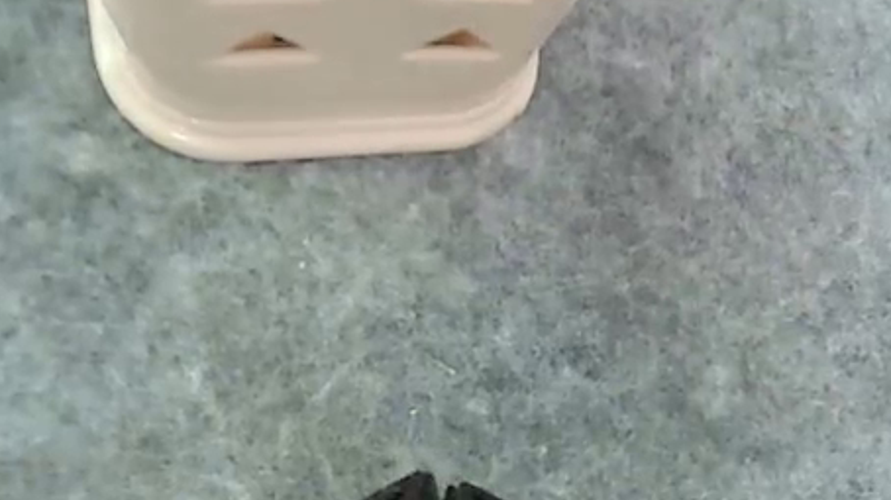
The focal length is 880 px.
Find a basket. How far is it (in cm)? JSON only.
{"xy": [318, 30], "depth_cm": 11.7}
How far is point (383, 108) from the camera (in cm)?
14.5
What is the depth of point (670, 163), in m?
0.165
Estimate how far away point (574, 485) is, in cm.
15.0
